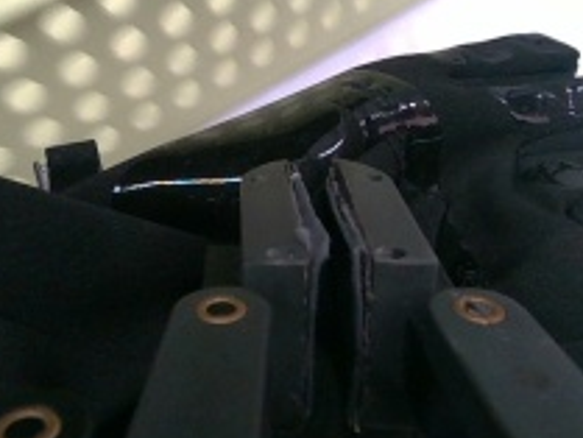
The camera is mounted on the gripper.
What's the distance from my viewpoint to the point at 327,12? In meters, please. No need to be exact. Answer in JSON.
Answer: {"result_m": 0.20}
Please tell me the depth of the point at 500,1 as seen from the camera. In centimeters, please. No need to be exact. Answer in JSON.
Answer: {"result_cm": 24}
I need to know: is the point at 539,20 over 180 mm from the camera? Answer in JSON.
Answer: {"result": true}
